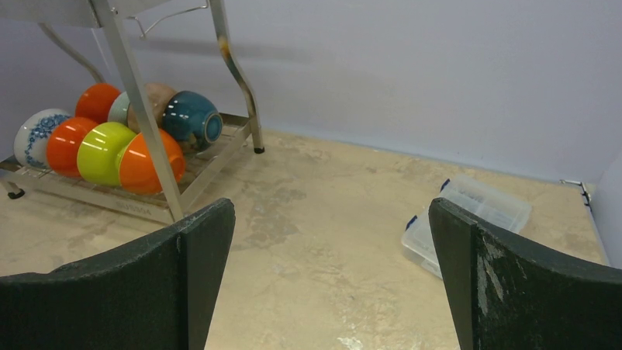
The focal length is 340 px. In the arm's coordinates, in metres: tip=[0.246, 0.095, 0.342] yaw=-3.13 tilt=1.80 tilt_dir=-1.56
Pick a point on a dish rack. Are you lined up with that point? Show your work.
Dish rack: at (90, 2)
Spot straight below the gripper: below the image
Gap right in the image ≈ -0.234 m
Gap up in the image ≈ 0.245 m
Image right, in the arm's axes = (cos(yaw), sin(yaw)) = (cos(-3.13), sin(-3.13)) = (-1.000, -0.012)
Image up, in the arm's axes = (-sin(yaw), cos(yaw)) = (0.012, -1.000)
Move = gap right × image right + gap up × image up = -0.234 × (-1.000, -0.012) + 0.245 × (0.012, -1.000) = (0.237, -0.242) m
Target = tip + move = (0.246, 0.095) + (0.237, -0.242) = (0.483, -0.147) m
Length of the move = √(0.237² + (-0.242)²) = 0.339 m
Lined up (within 0.02 m)? 0.339 ≥ 0.02, so no
